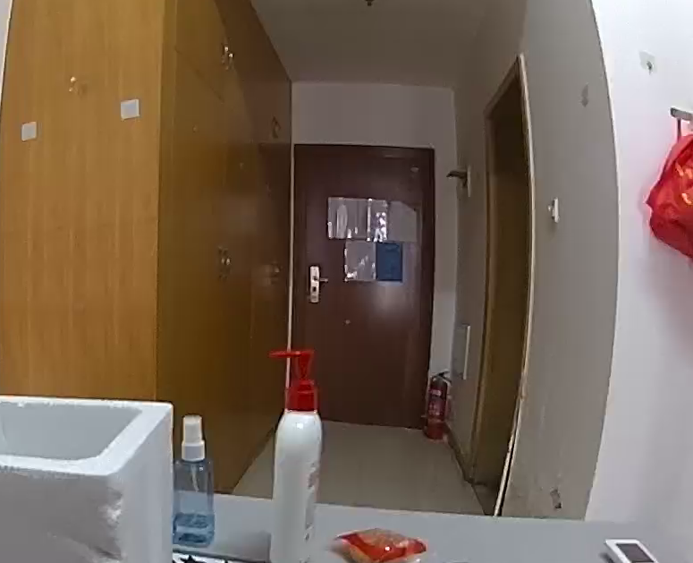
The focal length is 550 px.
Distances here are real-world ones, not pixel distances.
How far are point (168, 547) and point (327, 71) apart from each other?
388.8 cm

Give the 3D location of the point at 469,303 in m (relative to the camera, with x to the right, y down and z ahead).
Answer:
(0.779, 0.114, 3.430)

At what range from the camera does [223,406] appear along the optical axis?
2290 mm

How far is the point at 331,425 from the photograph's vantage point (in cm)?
385.5

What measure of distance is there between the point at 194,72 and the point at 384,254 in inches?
94.54

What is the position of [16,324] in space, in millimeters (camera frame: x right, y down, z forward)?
(-1041, 102, 1521)

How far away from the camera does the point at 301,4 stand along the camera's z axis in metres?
2.798

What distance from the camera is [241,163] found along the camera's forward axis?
2534mm

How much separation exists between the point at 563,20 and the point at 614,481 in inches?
55.97

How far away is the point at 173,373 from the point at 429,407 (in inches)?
98.14

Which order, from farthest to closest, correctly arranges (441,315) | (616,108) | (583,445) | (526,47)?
1. (441,315)
2. (526,47)
3. (583,445)
4. (616,108)

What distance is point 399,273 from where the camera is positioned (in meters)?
4.007

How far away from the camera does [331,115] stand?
160.02 inches

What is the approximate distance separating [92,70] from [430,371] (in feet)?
10.240

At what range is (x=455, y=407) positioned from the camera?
11.677 ft

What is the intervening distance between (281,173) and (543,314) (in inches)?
85.93

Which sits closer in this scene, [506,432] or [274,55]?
[506,432]

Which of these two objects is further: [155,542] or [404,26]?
[404,26]

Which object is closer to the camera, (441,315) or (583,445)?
(583,445)

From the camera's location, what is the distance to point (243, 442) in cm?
267.1

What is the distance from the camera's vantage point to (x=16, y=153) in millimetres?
1524

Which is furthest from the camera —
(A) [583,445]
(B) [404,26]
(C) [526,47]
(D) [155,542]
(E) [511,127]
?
(B) [404,26]

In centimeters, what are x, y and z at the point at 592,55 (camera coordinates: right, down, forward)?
(76.5, -70.0, 143.0)
